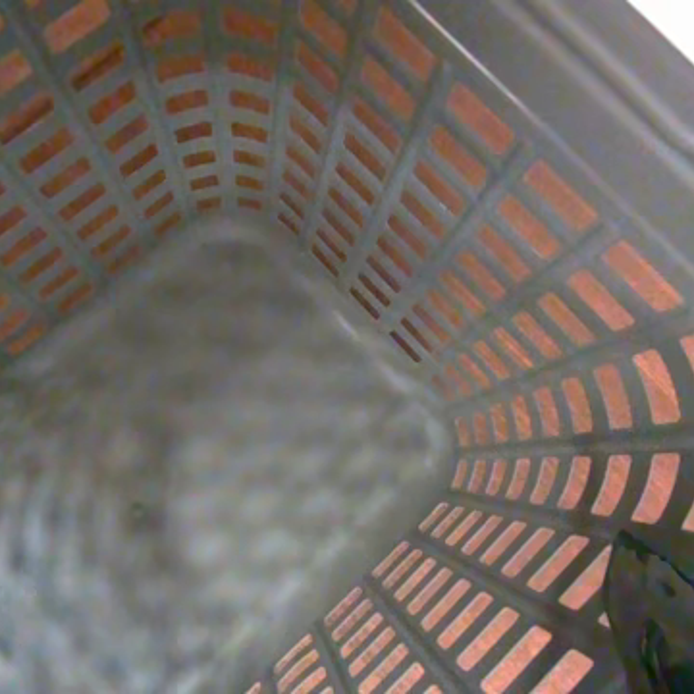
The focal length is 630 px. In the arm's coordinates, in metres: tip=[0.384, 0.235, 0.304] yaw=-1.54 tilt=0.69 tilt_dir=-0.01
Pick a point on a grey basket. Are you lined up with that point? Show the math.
Grey basket: at (444, 311)
Where the gripper would land, going straight down: (282, 514)
Error right in the picture ≈ 0.075 m
Error up in the picture ≈ 0.099 m
Picture right, in the arm's axes = (cos(yaw), sin(yaw)) = (cos(-1.54), sin(-1.54)) = (0.031, -1.000)
Picture up, in the arm's axes = (-sin(yaw), cos(yaw)) = (1.000, 0.031)
Move = error right × picture right + error up × picture up = 0.075 × (0.031, -1.000) + 0.099 × (1.000, 0.031) = (0.101, -0.072) m
Goal = tip + move = (0.384, 0.235) + (0.101, -0.072) = (0.485, 0.163) m
Distance to move = √(0.101² + (-0.072)²) = 0.124 m
Lined up (within 0.02 m)? 0.124 ≥ 0.02, so no
